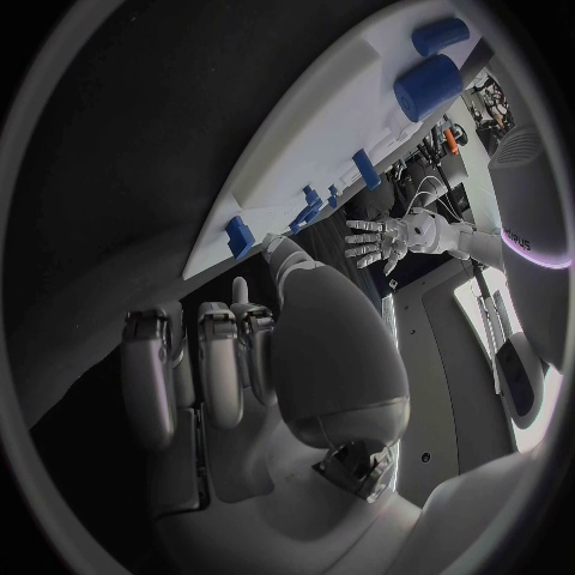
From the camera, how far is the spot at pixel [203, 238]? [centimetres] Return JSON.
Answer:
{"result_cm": 12.4}
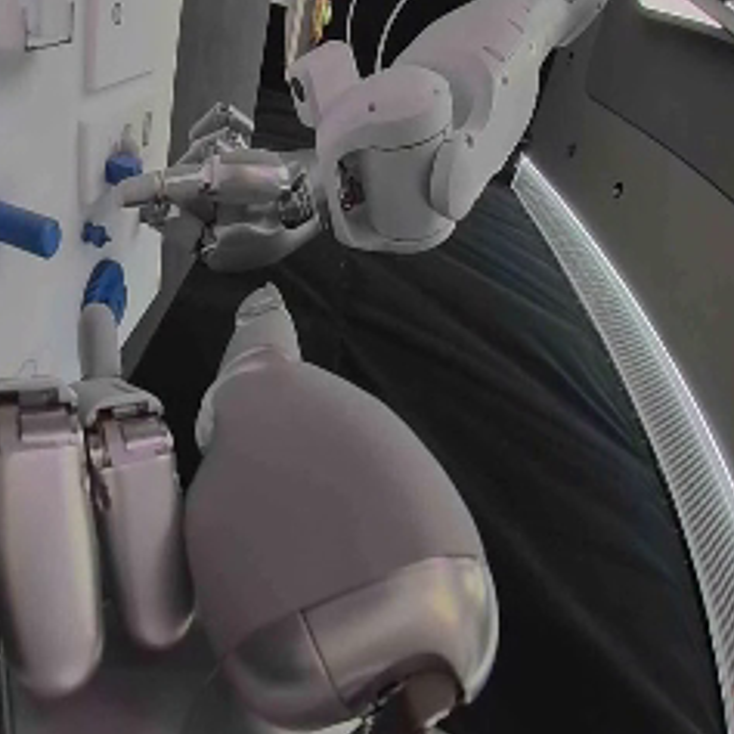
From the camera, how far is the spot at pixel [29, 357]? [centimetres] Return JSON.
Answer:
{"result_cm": 20.1}
